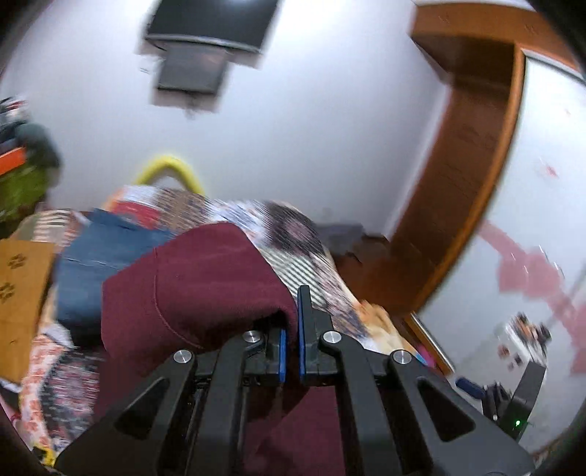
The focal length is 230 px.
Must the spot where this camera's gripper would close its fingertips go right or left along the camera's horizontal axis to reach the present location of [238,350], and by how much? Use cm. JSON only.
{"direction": "left", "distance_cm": 1.8}

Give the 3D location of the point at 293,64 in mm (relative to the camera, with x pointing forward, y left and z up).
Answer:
(1132, -5, 1099)

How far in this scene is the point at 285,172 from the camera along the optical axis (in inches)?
62.46

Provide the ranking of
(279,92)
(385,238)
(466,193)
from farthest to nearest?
1. (385,238)
2. (466,193)
3. (279,92)

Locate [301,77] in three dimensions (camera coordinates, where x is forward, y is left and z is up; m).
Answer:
(1.201, -0.055, 1.036)

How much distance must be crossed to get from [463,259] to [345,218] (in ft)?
3.868

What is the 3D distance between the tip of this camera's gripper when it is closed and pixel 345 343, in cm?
6.1

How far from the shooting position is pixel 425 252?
74.21 inches

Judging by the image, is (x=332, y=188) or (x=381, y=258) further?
(x=381, y=258)

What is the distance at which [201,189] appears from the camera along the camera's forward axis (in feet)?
4.661

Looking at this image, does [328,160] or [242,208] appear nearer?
[242,208]

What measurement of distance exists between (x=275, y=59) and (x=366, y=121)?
85.4 cm

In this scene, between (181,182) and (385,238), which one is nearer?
(181,182)

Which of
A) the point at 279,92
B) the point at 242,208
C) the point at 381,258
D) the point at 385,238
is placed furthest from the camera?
the point at 385,238

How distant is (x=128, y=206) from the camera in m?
0.534

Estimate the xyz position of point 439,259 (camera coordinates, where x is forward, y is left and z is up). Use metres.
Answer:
(1.737, -1.342, -0.209)

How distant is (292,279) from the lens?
0.655 metres

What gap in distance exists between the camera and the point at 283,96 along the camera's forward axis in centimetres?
124.8

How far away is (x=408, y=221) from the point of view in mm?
2090

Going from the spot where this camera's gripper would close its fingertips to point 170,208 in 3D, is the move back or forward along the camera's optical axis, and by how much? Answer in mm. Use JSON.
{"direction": "forward", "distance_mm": 504}

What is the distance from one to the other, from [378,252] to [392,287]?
529mm

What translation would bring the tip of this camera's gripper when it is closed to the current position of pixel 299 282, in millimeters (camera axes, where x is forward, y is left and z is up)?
(527, -18, -101)

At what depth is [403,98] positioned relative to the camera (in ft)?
4.956

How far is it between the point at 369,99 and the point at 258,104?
2.849ft

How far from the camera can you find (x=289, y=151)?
1.497m

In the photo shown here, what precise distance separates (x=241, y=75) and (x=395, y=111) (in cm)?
128.9

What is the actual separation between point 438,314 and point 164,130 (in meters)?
2.052
